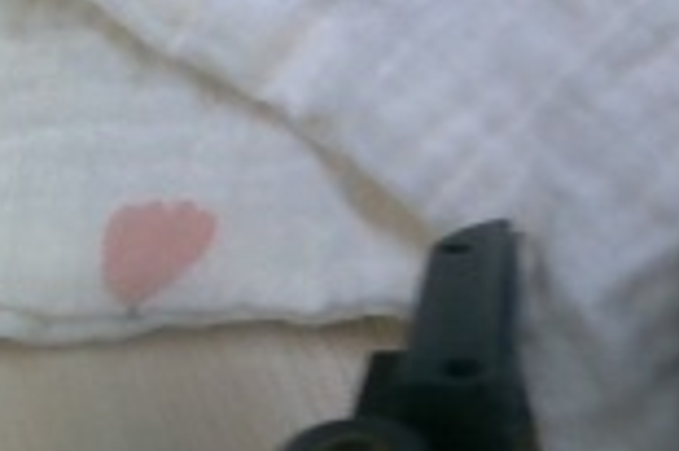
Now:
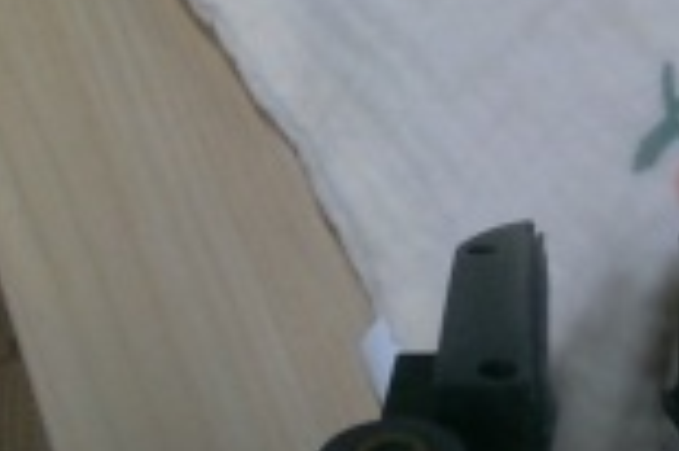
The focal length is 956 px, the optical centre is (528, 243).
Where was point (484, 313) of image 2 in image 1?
on the gripper
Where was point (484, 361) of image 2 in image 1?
on the gripper
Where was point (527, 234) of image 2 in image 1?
on the gripper
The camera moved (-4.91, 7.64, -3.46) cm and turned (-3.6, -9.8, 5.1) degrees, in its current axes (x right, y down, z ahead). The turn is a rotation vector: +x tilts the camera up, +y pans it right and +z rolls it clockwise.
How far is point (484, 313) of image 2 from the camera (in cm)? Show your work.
In image 1: it moves with the camera, so can't triangulate
Estimated depth ≈ 8.1 cm
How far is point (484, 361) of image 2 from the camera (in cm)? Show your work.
In image 1: it moves with the camera, so can't triangulate
Estimated depth ≈ 7.4 cm
